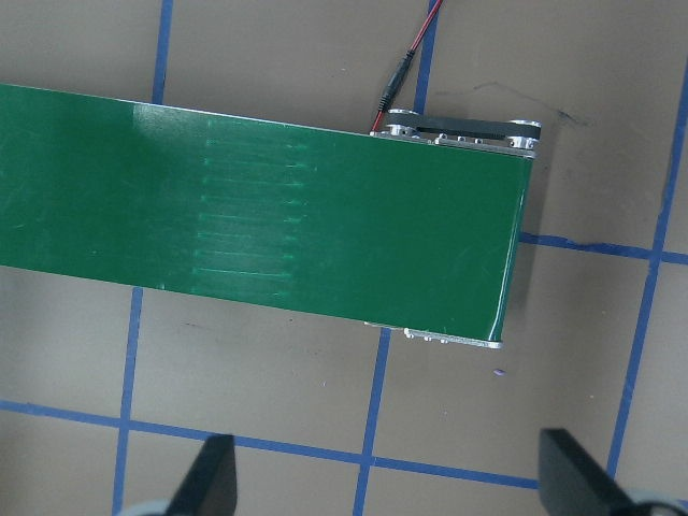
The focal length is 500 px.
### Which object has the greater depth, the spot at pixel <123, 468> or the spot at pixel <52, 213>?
the spot at pixel <123, 468>

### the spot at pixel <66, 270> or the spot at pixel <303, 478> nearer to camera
the spot at pixel <66, 270>

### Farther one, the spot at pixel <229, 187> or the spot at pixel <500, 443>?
the spot at pixel <500, 443>

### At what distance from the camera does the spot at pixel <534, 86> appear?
44.8 cm

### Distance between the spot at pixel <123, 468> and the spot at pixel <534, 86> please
54.2 cm

